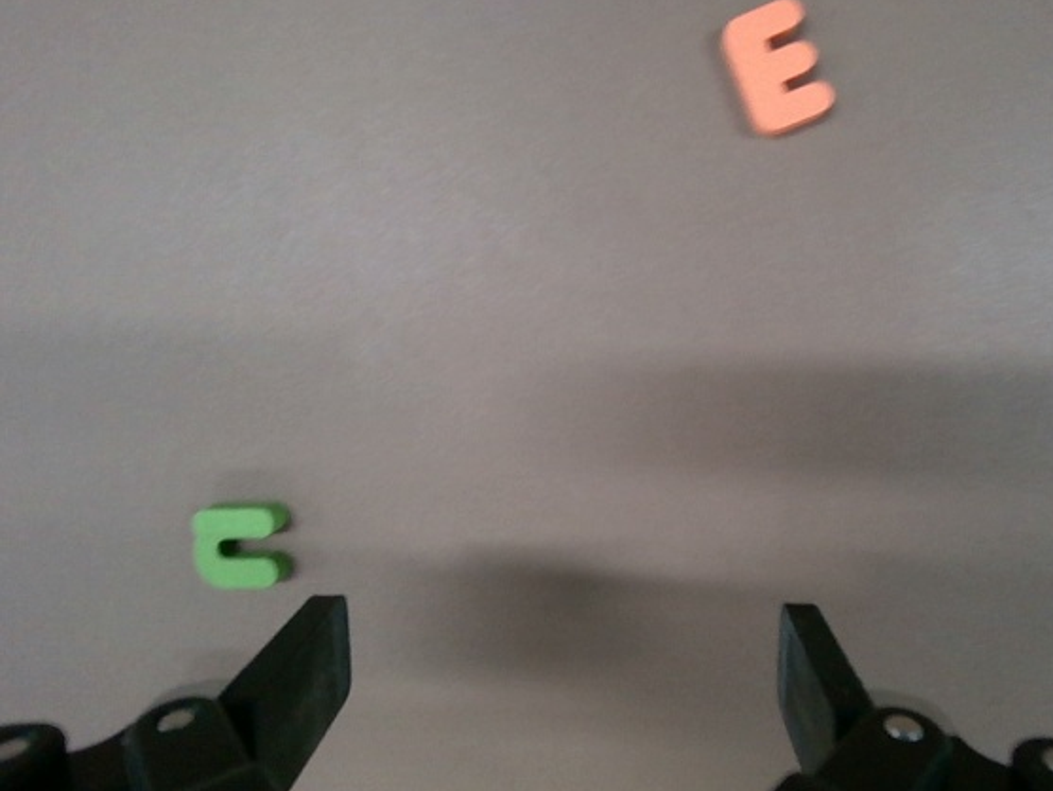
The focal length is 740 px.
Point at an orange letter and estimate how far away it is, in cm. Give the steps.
Pixel: (777, 70)
Edge pixels: (754, 10), (799, 126)
Apparent span = √((799 - 754)² + (126 - 10)²) = 124 px
True span ≈ 3.3 cm
Depth = focal length · true span / apparent span = 740 · 3.3 / 124 = 19.7 cm
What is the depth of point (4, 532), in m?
0.219
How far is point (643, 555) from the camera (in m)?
0.209
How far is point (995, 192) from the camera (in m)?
0.198
